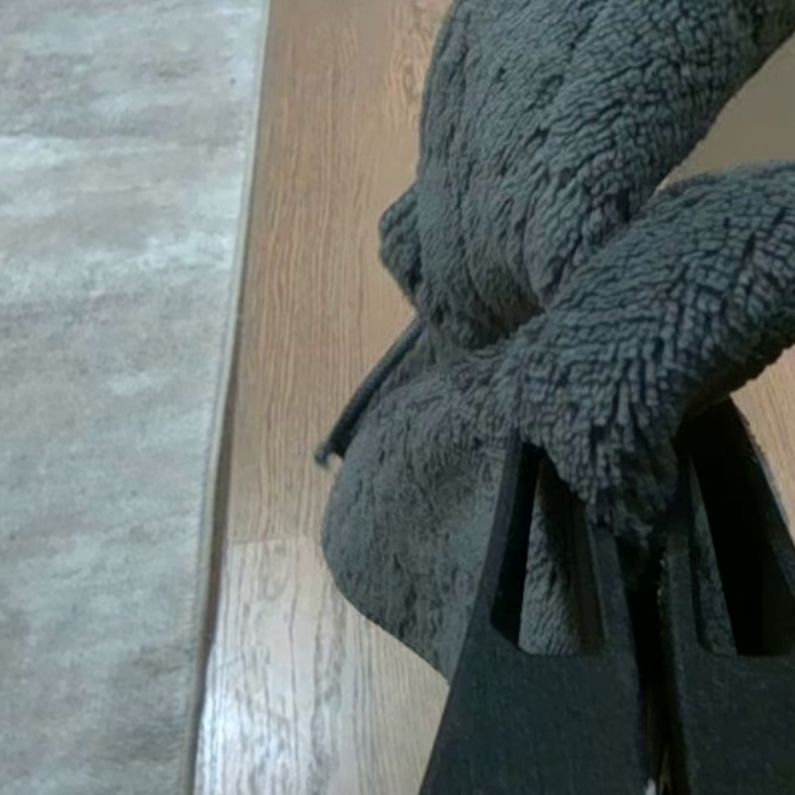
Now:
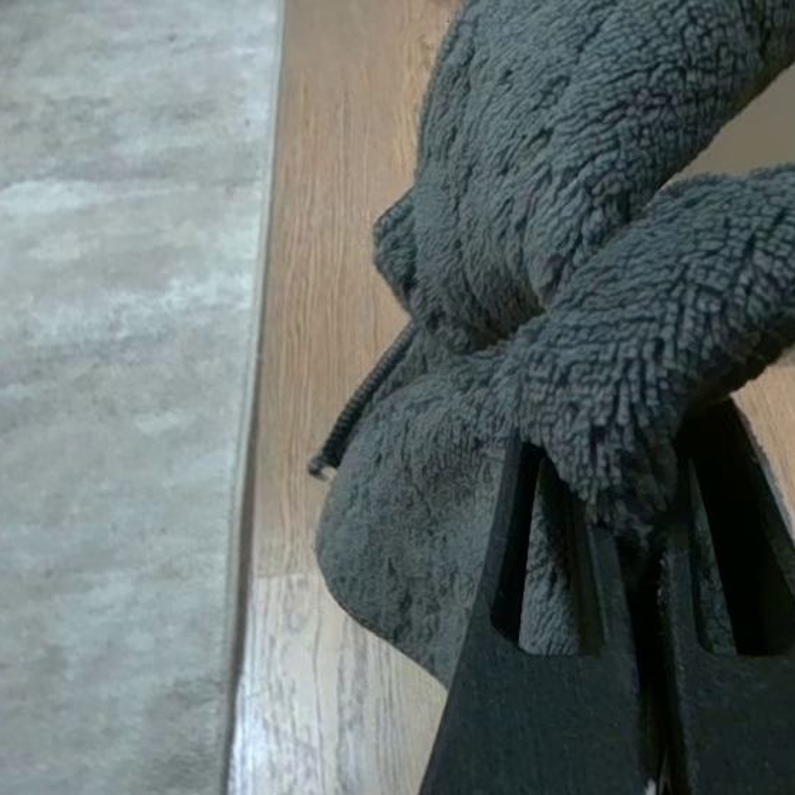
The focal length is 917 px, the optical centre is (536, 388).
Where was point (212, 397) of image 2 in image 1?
[189, 358]
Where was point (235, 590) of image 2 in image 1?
[208, 556]
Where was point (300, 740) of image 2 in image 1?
[274, 711]
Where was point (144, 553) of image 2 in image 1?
[113, 517]
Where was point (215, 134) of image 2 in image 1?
[198, 93]
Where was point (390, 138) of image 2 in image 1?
[379, 100]
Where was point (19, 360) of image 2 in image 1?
out of view
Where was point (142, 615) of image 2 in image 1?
[110, 580]
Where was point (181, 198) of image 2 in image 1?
[161, 157]
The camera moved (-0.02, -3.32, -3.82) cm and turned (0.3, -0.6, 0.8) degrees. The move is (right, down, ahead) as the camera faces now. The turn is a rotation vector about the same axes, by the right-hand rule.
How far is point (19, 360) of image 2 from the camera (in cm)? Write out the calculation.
Match in image 1: out of view, so can't triangulate
Depth ≈ 107.2 cm
